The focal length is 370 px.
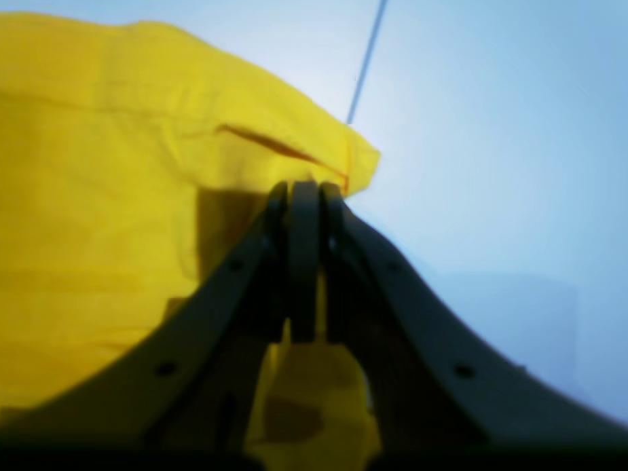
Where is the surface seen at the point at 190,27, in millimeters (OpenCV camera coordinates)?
(-38, -65, 116)

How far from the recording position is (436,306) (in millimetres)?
71

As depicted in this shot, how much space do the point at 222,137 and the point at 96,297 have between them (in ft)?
0.210

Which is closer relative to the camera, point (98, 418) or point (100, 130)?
point (98, 418)

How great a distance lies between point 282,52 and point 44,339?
0.117 m

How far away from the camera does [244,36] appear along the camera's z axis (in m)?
0.116

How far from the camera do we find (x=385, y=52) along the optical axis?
0.393 feet

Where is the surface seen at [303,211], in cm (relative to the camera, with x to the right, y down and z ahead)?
(-0.3, -0.6, 9.4)

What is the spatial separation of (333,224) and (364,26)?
0.069m

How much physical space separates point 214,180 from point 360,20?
6.9 cm

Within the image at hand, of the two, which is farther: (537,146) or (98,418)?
(537,146)

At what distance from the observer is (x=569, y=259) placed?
134mm

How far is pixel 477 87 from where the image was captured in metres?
0.123

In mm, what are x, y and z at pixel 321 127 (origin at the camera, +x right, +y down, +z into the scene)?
(2, -34, 118)

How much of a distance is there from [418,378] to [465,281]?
0.080 metres

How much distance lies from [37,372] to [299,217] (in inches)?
3.93

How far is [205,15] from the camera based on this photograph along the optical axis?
115mm

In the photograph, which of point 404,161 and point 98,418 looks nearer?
point 98,418

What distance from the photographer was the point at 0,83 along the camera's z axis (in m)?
0.114

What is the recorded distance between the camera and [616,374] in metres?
0.141

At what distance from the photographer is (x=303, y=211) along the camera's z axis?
94 mm
